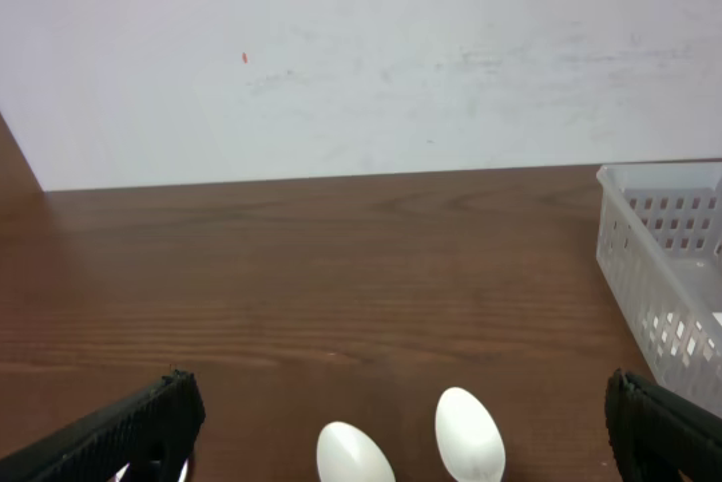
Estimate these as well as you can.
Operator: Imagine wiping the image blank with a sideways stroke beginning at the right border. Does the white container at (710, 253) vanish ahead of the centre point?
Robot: yes
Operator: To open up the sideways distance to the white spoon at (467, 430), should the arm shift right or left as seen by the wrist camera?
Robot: left
